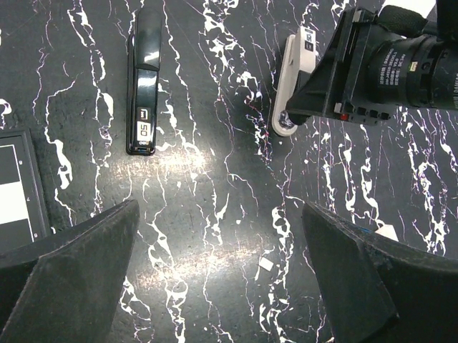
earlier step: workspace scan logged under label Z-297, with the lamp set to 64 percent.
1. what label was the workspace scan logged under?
the scan was logged under Z-297.
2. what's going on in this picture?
a wrist camera looks down at a dark, white-veined marble-look surface with a long black object and a long pale object on it, while another black gripper reaches in from the upper right.
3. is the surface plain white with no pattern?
no, it's dark with white, lightning-like veins.
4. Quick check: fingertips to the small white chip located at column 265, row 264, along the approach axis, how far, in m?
0.064
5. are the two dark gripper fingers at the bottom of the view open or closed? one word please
open
